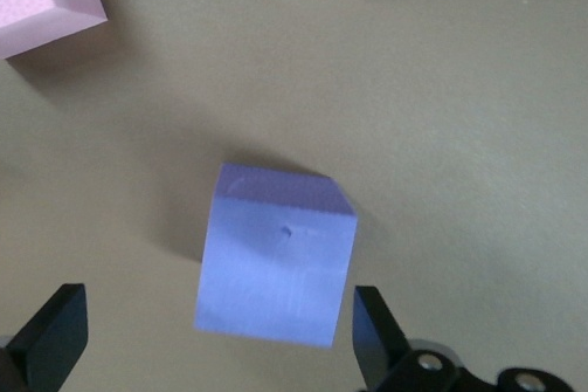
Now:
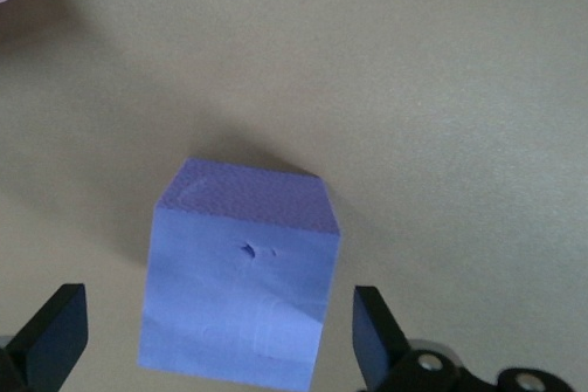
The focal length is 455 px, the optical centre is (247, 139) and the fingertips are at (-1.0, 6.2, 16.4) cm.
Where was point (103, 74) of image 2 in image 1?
[153, 93]
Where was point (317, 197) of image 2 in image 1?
[333, 192]
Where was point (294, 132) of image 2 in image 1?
[310, 141]
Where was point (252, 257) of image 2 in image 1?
[288, 236]
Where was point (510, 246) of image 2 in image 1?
[487, 234]
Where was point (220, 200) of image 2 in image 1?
[260, 193]
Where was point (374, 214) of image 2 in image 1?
[376, 209]
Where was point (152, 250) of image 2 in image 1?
[209, 231]
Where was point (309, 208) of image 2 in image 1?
[329, 200]
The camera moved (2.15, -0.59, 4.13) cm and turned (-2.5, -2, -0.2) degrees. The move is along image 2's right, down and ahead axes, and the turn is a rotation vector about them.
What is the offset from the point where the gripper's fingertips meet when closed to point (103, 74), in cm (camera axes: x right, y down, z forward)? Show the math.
Same point in image 1: (153, 93)
Lens distortion: small
Without the rotation = (153, 93) rotated by (2.5, 2, 0.2) degrees = (169, 73)
Parallax in x = 169 - 103 = 66 px
Pixels from centre = 169 - 247 = -78 px
Depth = (focal length * move right - pixels from centre * move ahead) / parallax = (455 * 2.15 - (-78) * 4.13) / 66 = (978.25 - (-322.14)) / 66 = 1300.39 / 66 = 19.7 cm
Right of the camera = (x - centre x) * depth / focal length = (103 - 247) * 19.7 / 455 = -6.2 cm
Down from the camera = (y - centre y) * depth / focal length = (74 - 139) * 19.7 / 455 = -2.8 cm
Offset = (right, down, depth) - fingertips = (-6.2, -2.8, 19.7) - (-1.0, 6.2, 16.4) = (-5.2, -9.0, 3.3) cm
Between the fingers? no
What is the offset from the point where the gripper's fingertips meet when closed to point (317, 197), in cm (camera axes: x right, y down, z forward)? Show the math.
Same point in image 1: (333, 192)
Lens distortion: small
Without the rotation = (333, 192) rotated by (2.5, 2, 0.2) degrees = (349, 173)
Parallax in x = 349 - 317 = 32 px
Pixels from centre = 349 - 247 = 102 px
Depth = (focal length * move right - pixels from centre * move ahead) / parallax = (455 * 2.15 - 102 * 4.13) / 32 = (978.25 - 421.26) / 32 = 556.99 / 32 = 17.4 cm
Right of the camera = (x - centre x) * depth / focal length = (317 - 247) * 17.4 / 455 = 2.7 cm
Down from the camera = (y - centre y) * depth / focal length = (197 - 139) * 17.4 / 455 = 2.2 cm
Offset = (right, down, depth) - fingertips = (2.7, 2.2, 17.4) - (-1.0, 6.2, 16.4) = (3.7, -4.0, 1.0) cm
Between the fingers? no
